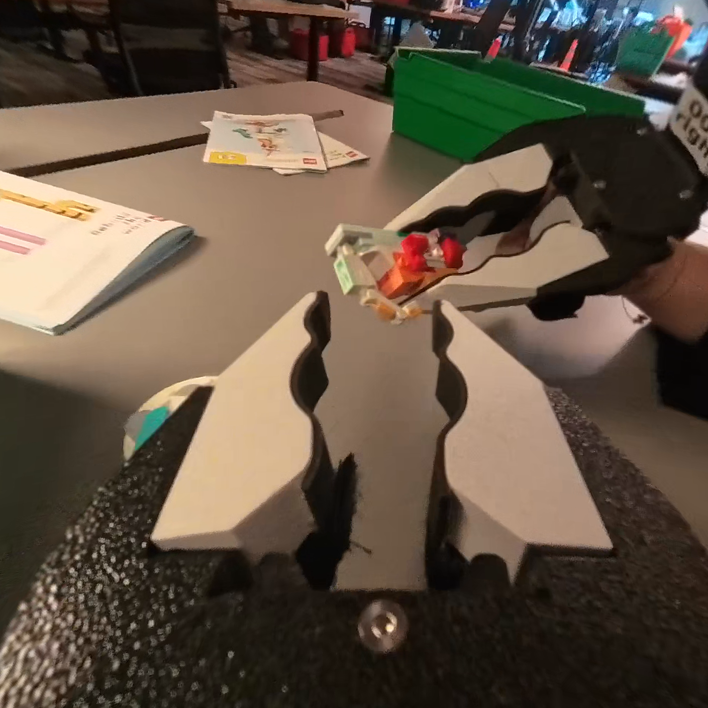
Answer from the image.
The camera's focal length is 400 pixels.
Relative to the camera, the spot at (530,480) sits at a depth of 0.071 m.
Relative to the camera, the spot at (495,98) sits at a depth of 0.460 m.
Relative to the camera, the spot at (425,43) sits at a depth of 3.647 m.
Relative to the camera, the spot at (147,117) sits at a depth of 0.496 m.
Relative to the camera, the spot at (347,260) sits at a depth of 0.175 m.
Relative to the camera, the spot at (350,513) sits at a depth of 0.174 m.
